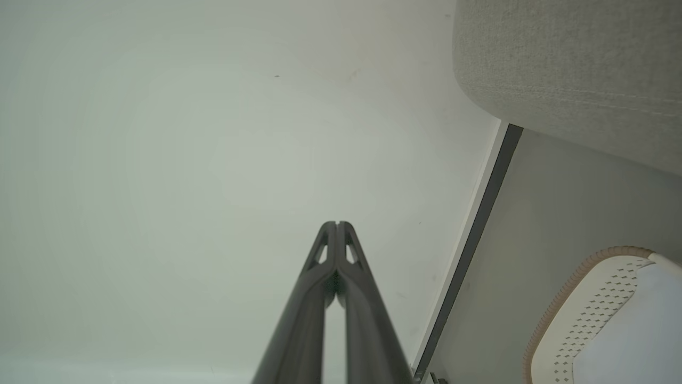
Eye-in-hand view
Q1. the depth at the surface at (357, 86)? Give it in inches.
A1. 22.4

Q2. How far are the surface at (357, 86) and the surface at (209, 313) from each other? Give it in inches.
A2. 32.3

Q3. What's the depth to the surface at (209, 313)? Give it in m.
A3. 0.846

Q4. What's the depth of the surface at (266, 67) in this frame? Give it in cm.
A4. 53.9

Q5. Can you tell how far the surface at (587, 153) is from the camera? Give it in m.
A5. 0.474

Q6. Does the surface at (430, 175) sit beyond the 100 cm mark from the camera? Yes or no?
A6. no

